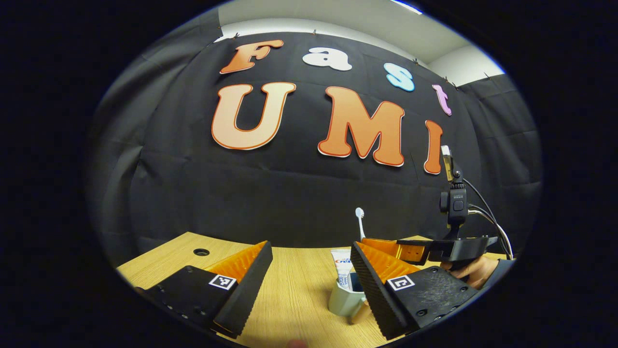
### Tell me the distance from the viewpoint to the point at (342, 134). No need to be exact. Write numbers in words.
twenty-three inches

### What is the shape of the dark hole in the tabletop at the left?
Round or oval

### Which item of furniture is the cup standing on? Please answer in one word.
Table

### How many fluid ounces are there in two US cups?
There are 16 US fluid ounces in two US cups.

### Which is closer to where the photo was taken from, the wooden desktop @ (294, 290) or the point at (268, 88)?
the wooden desktop @ (294, 290)

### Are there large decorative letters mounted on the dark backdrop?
Yes, large decorative letters are mounted on the dark backdrop.

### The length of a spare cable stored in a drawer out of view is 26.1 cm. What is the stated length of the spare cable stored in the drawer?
26.1 cm

